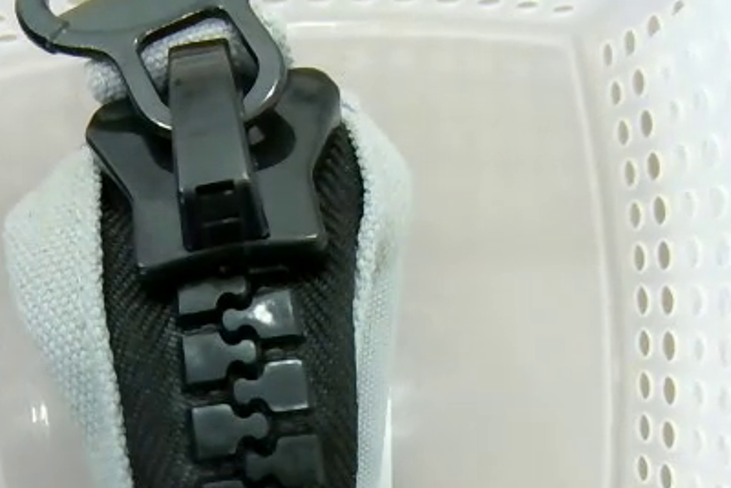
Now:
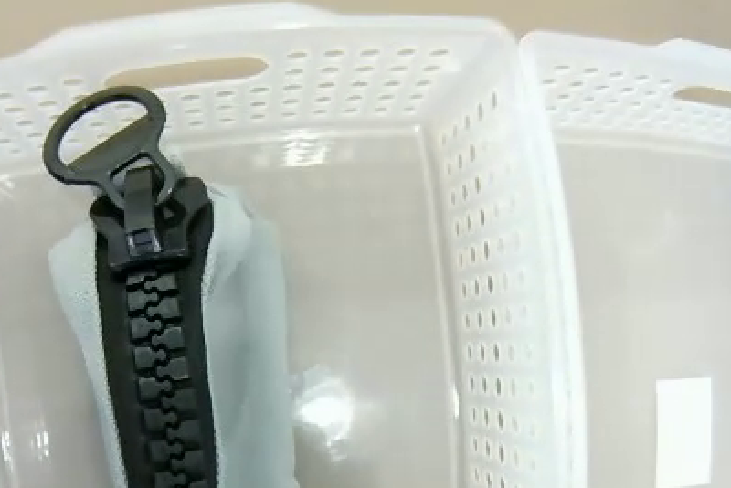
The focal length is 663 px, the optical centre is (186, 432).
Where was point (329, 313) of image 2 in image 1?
[459, 280]
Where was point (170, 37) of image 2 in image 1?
out of view
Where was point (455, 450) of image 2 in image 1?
[608, 473]
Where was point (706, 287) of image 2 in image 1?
out of view
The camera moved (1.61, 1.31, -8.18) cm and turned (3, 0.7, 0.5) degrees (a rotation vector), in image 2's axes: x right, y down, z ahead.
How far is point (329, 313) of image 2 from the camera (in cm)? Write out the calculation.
In image 1: (459, 280)
Lens distortion: too large to triangulate
Depth by eye ≈ 25.2 cm
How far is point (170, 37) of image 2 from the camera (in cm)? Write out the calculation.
In image 1: out of view, so can't triangulate
Depth by eye ≈ 17.5 cm
